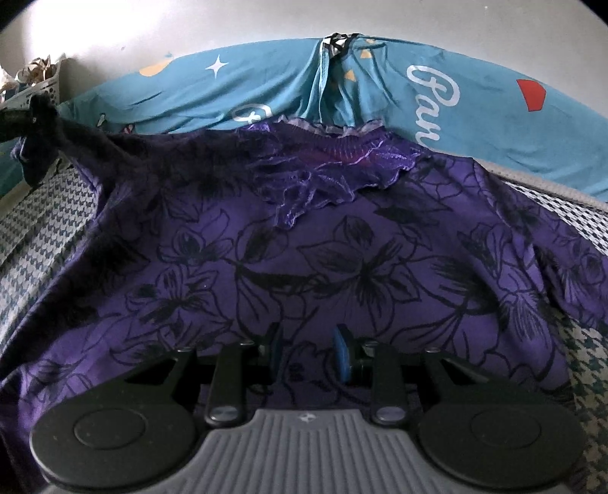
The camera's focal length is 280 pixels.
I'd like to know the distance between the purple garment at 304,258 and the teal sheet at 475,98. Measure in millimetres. 357
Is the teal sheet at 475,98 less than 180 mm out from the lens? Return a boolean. false
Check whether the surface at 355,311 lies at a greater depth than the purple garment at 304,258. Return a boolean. false
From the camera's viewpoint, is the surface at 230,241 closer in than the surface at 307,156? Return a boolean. true
